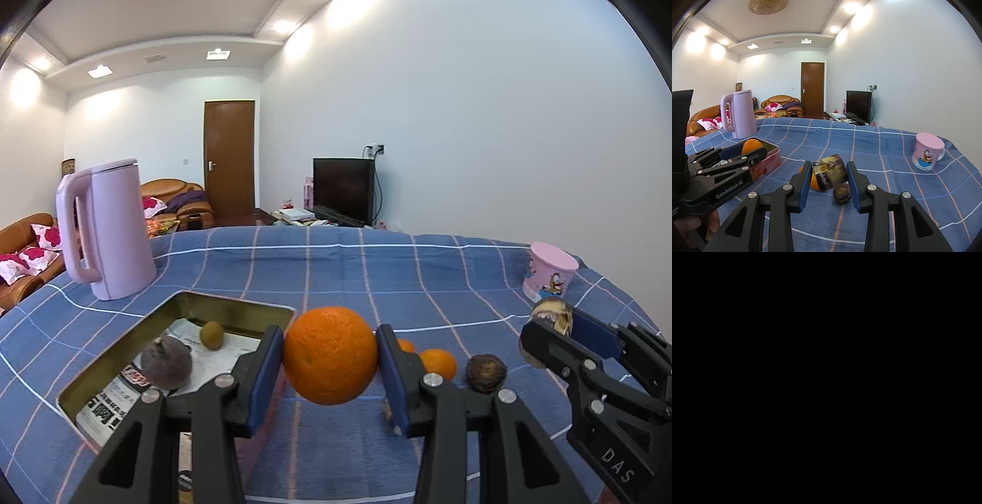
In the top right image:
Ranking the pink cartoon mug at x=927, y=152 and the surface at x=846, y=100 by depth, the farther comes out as the surface at x=846, y=100.
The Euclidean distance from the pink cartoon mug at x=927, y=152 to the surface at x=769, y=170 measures 41.4 centimetres.
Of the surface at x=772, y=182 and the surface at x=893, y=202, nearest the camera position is the surface at x=893, y=202.
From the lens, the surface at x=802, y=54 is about 369.9 centimetres away.
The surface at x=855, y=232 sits 12.7 centimetres from the camera.
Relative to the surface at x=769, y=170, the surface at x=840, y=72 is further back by 255.6 centimetres.
